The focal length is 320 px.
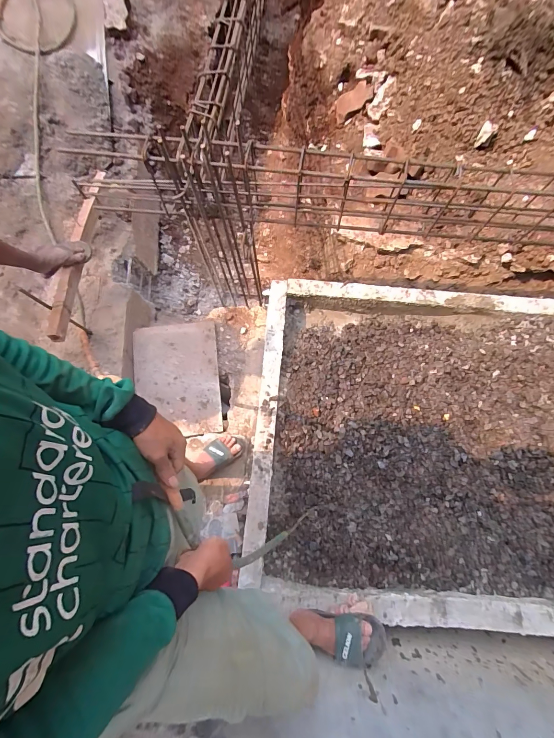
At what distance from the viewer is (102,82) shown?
172.0cm

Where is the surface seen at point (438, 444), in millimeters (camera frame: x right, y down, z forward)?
(614, 287, 1210)

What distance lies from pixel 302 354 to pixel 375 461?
48.7 cm

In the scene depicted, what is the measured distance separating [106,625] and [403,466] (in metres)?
1.049

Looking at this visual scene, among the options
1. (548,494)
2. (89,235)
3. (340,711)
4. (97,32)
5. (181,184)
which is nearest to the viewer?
(340,711)

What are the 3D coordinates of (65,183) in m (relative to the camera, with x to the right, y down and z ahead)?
(-1.089, -0.958, 1.634)

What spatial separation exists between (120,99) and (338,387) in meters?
2.050

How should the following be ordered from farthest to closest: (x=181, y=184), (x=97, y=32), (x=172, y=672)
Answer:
(x=97, y=32) > (x=181, y=184) > (x=172, y=672)

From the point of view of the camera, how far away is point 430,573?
1.104 metres

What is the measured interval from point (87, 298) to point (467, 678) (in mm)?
1987

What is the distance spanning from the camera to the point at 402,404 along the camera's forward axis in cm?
124.8

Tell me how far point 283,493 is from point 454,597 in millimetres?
638

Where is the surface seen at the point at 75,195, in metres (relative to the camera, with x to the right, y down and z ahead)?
(-1.023, -0.884, 1.616)

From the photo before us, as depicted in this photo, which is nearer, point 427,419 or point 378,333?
point 427,419

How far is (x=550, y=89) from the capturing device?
1.809 m

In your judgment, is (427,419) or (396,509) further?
(427,419)

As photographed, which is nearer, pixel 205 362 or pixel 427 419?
pixel 427 419

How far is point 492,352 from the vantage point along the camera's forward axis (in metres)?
1.324

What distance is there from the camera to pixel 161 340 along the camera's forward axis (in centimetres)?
151.9

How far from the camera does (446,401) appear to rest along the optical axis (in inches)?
49.95

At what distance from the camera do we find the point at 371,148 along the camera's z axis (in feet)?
5.682

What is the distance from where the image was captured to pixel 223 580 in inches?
19.38

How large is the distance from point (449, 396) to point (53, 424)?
4.396ft
